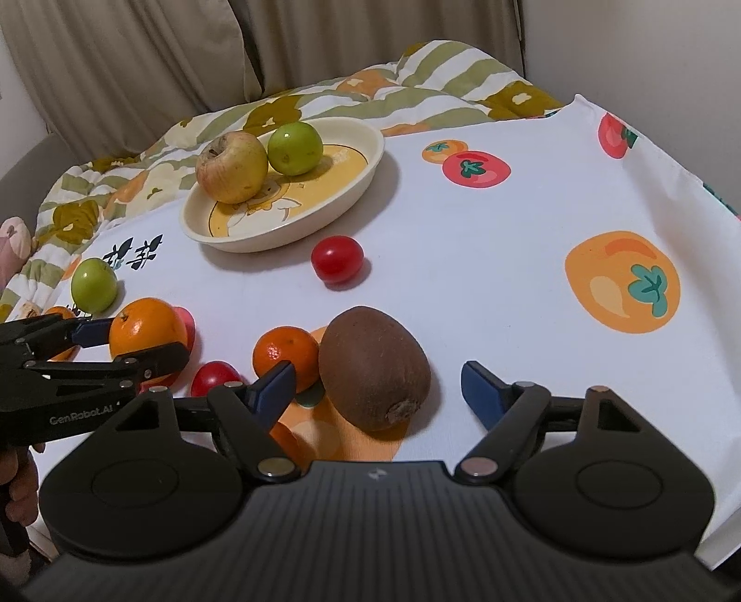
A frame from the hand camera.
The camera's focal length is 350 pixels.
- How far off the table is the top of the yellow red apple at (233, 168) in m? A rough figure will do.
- Its top is 0.07 metres up.
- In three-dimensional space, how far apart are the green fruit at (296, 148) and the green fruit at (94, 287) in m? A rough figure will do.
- Around 0.24 metres, point to point.
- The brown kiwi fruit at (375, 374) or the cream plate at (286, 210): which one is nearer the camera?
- That would be the brown kiwi fruit.
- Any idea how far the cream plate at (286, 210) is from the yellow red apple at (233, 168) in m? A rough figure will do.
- About 0.06 metres.
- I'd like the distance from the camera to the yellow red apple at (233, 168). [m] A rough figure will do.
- I'd say 0.28 metres.
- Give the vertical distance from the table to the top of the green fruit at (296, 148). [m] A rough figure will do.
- Its top is 0.06 metres up.
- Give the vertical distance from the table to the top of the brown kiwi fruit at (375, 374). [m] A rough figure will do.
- It reaches 0.05 metres.
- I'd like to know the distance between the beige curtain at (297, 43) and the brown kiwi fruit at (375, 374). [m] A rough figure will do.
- Around 1.37 metres, point to point.
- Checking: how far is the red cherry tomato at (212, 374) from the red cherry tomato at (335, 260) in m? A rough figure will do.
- Estimated: 0.10 metres.
